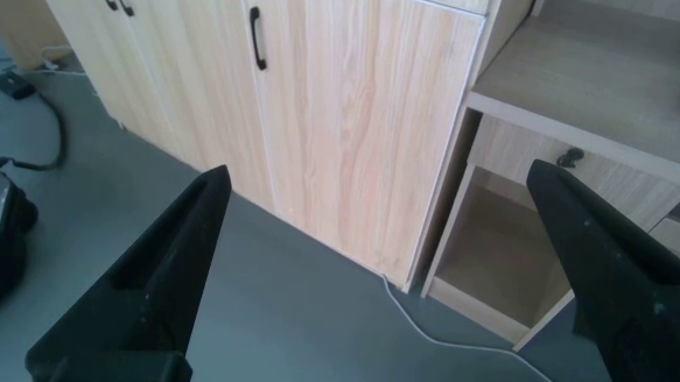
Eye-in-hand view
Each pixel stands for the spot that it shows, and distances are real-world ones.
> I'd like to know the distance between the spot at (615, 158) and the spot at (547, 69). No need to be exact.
7 inches
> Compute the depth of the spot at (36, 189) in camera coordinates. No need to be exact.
52 inches
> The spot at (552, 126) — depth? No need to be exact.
21 inches
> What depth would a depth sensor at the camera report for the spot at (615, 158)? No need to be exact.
20 inches
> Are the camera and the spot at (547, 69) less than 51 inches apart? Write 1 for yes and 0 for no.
1
